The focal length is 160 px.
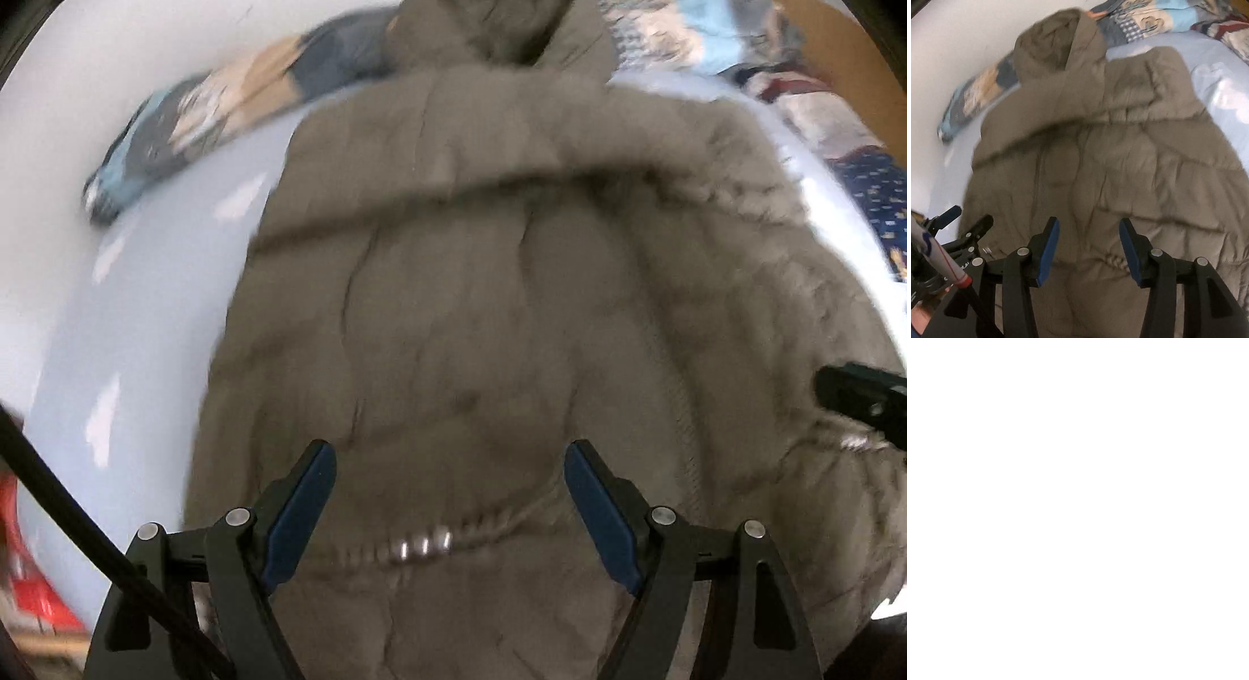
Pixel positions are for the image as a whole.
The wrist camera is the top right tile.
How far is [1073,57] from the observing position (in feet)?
1.120

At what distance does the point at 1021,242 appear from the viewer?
0.192 meters

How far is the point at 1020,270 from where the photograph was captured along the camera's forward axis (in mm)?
59

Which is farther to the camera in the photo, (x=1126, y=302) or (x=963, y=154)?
(x=963, y=154)

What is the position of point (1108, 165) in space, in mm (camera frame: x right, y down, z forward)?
(33, -4, 187)

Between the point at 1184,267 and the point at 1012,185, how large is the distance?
0.822ft

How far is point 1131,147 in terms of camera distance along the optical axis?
185 mm

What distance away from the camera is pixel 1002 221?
0.224m

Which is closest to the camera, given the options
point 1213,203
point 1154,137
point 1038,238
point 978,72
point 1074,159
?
point 1038,238

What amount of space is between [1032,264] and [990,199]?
9.44 inches

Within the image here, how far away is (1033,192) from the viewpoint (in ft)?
0.712

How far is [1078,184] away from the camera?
0.632ft

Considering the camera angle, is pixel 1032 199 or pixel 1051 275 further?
pixel 1032 199

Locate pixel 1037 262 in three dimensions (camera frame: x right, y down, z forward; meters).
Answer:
(-0.022, 0.047, 0.069)

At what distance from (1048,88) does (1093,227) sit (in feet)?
0.824

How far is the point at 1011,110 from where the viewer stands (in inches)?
11.86

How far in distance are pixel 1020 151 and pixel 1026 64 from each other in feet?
0.987

